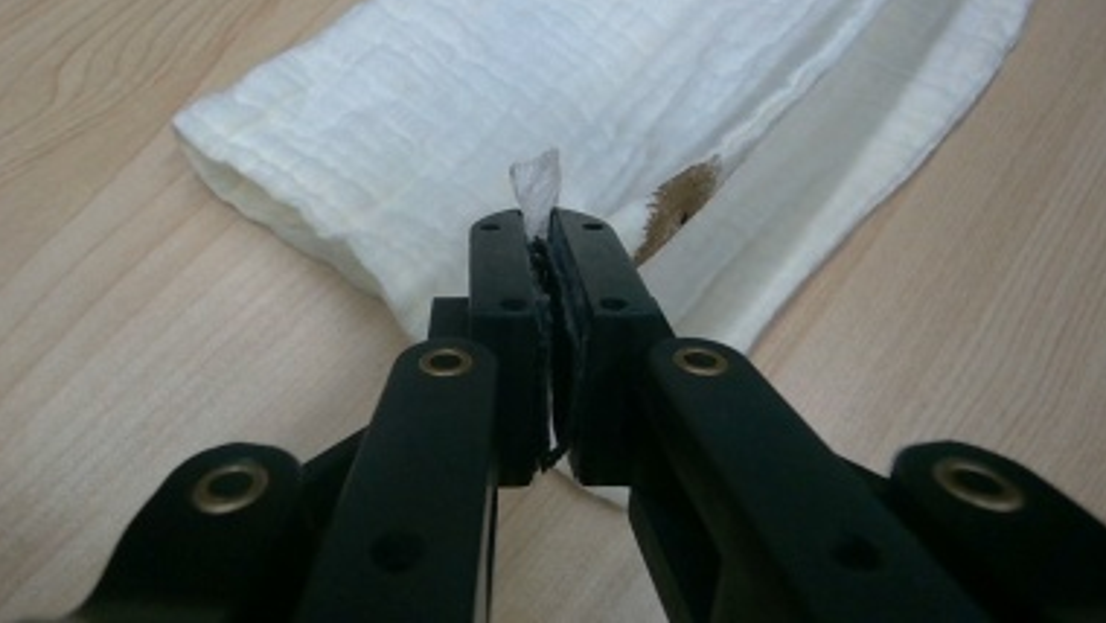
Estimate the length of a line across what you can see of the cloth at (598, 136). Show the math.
Real size ≈ 21.4 cm
Endpoints: (181, 136), (941, 136)
Size in pixels = 941 − 181 = 760 px
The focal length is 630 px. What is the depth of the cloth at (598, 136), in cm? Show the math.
Depth = focal length × real size / size in pixels = 630 × 21.4 / 760 = 17.7 cm
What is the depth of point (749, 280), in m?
0.162
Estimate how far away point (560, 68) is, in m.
0.183
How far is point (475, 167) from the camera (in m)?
0.166
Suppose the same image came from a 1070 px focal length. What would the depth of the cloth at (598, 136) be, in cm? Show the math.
Depth = focal length × real size / size in pixels = 1070 × 21.4 / 760 = 30.1 cm
